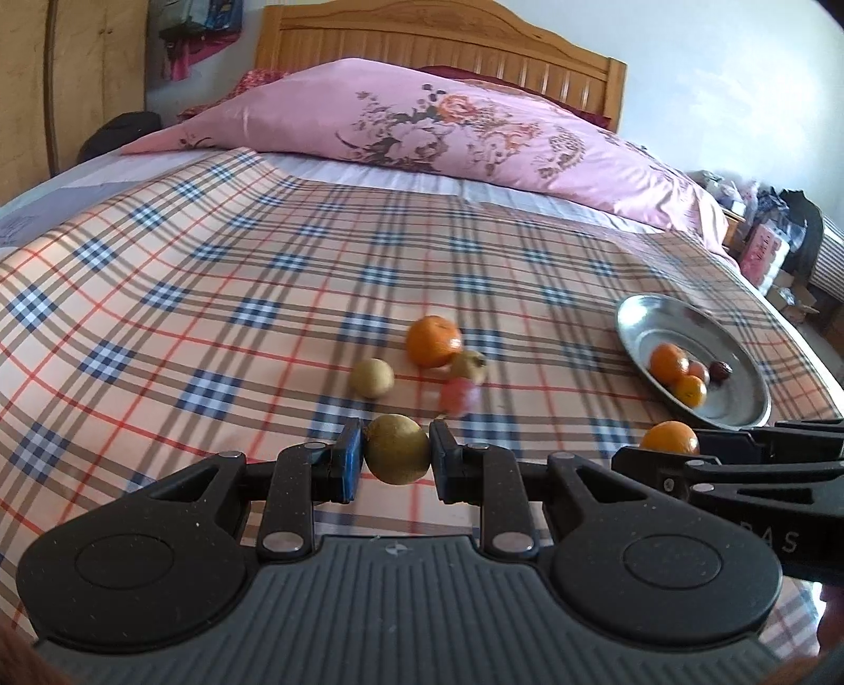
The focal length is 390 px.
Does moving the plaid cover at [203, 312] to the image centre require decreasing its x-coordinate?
no
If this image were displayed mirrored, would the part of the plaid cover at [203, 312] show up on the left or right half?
right
